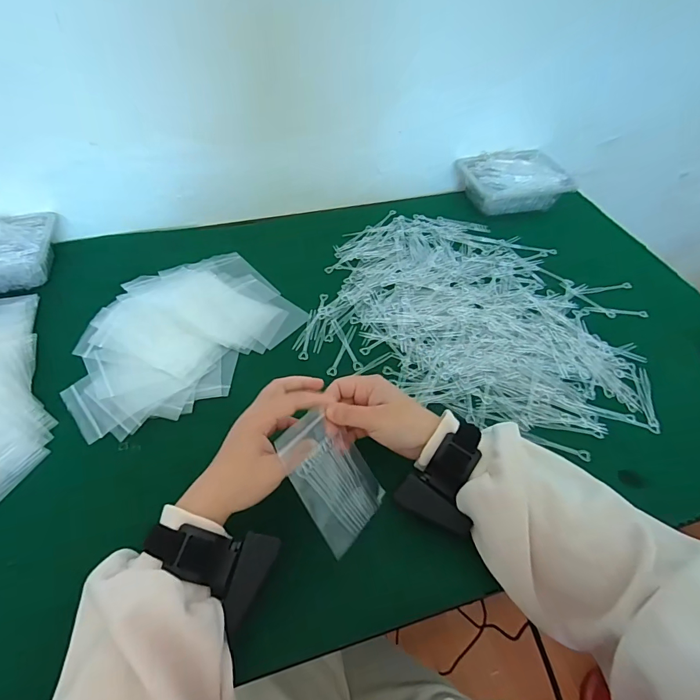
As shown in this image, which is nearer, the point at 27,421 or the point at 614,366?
the point at 27,421

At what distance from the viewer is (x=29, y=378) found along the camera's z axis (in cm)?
47.1

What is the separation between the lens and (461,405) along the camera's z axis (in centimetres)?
47.1

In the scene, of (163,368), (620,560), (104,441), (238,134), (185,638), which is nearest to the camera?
(185,638)

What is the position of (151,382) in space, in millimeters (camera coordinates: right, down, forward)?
(-225, 37, 463)

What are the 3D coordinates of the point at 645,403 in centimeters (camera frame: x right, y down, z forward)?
(34.5, 6.3, 47.7)

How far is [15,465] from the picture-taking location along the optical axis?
40.7cm

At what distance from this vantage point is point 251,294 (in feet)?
1.861

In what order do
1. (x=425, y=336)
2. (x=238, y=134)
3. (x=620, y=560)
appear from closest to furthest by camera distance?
1. (x=620, y=560)
2. (x=425, y=336)
3. (x=238, y=134)

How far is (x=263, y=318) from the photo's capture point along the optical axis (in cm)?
54.4

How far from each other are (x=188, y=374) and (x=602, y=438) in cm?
47.3

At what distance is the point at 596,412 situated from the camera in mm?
470

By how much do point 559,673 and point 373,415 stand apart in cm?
29.9

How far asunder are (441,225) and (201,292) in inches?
15.94

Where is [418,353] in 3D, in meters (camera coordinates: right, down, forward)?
(0.086, 0.004, 0.511)

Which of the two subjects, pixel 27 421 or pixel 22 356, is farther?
pixel 22 356

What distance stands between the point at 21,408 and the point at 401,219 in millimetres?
586

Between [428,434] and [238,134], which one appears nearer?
[428,434]

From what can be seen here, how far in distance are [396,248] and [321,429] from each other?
360 millimetres

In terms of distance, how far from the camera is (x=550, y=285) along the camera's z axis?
0.608 metres

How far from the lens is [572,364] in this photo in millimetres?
501

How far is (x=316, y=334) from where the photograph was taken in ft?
1.757

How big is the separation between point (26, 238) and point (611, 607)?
0.768m
